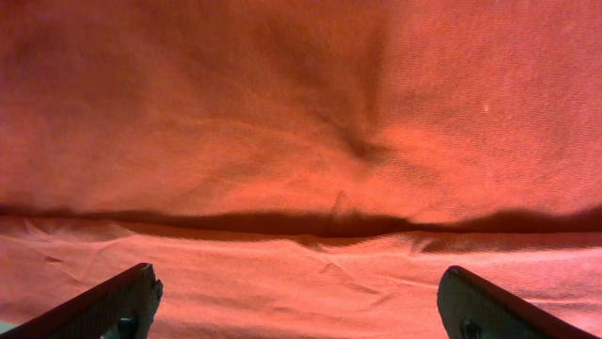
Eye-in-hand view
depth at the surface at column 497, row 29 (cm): 10.8
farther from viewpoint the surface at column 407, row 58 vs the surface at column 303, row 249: surface at column 303, row 249
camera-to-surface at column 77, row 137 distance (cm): 16.4
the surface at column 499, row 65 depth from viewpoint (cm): 11.1
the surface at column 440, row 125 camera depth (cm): 12.2
